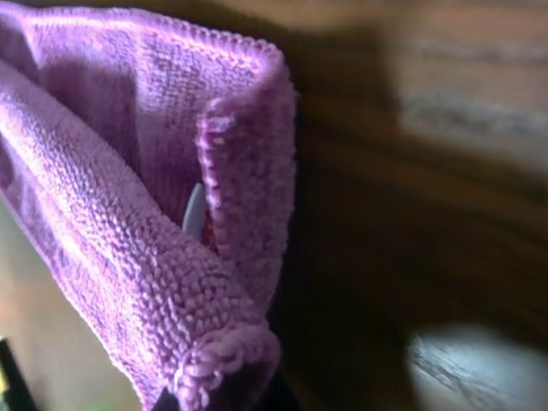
Question: Which is at a greater distance from the camera, the surface at (117, 28) or the surface at (222, 143)? Use a full sentence.
Answer: Checking the surface at (117, 28) against the surface at (222, 143), the farther from the camera turns out to be the surface at (117, 28).

Question: Which is at a greater distance from the camera, the surface at (109, 394) or the surface at (354, 76)? Use a full sentence.
Answer: Checking the surface at (109, 394) against the surface at (354, 76), the farther from the camera turns out to be the surface at (109, 394).

Question: Which is at a greater distance from the camera, the surface at (351, 219) or the surface at (53, 4)? Use a full sentence.
Answer: Checking the surface at (351, 219) against the surface at (53, 4), the farther from the camera turns out to be the surface at (53, 4).

Question: what depth is the surface at (359, 406) at
Use a full sentence.
Answer: From where the picture was taken, the surface at (359, 406) is about 8.2 cm away.

Question: Any idea how far the surface at (53, 4) is from the surface at (109, 394)? Use a full sentence.
Answer: The surface at (53, 4) and the surface at (109, 394) are 20.1 cm apart.

Question: Quick check: how far is the surface at (351, 219) from the surface at (354, 76)? Use a full sentence.
Answer: The distance of the surface at (351, 219) from the surface at (354, 76) is about 2.3 cm.

